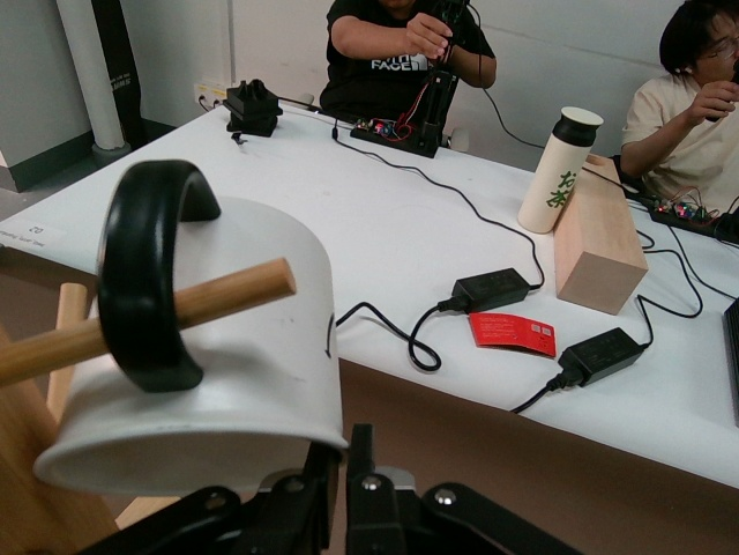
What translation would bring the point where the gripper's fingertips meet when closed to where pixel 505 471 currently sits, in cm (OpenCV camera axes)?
(14.1, 12.5, 27.7)

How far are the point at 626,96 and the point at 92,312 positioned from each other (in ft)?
6.530

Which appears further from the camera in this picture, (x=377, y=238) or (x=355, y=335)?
(x=377, y=238)

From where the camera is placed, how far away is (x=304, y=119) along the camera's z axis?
3.363ft

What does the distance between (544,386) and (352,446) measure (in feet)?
1.511

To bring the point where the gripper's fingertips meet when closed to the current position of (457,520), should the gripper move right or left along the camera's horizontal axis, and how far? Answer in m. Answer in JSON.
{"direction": "right", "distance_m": 0.029}

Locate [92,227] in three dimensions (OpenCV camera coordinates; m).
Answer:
(-0.396, -0.078, 0.627)

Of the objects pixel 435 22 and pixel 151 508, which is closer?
pixel 151 508

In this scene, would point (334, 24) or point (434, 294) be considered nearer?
point (434, 294)

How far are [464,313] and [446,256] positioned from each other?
128mm

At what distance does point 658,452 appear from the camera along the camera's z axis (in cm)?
49.8

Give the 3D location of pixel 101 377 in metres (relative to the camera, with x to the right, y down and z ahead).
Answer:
(-0.069, 0.024, 0.113)

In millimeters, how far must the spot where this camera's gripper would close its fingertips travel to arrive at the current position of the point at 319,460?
33

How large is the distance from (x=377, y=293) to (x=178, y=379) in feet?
1.713

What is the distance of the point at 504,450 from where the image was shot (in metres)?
0.459

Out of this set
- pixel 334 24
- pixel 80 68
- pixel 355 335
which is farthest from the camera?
pixel 80 68

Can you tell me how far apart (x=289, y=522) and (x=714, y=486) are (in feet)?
1.803

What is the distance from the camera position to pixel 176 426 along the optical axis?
0.332ft

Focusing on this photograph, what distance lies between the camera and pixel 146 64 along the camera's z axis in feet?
6.642

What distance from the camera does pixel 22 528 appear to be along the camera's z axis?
0.129 metres

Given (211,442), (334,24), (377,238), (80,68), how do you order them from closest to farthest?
1. (211,442)
2. (377,238)
3. (334,24)
4. (80,68)

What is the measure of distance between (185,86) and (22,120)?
658 mm

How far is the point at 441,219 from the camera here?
79.6 centimetres

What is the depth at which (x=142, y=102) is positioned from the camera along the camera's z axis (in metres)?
2.150

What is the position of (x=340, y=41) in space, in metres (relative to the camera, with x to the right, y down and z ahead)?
(-0.091, -0.660, 1.216)

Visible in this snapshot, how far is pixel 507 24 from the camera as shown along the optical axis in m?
1.633

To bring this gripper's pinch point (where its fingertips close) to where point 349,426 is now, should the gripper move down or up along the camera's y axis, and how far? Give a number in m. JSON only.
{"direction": "down", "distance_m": 0.083}
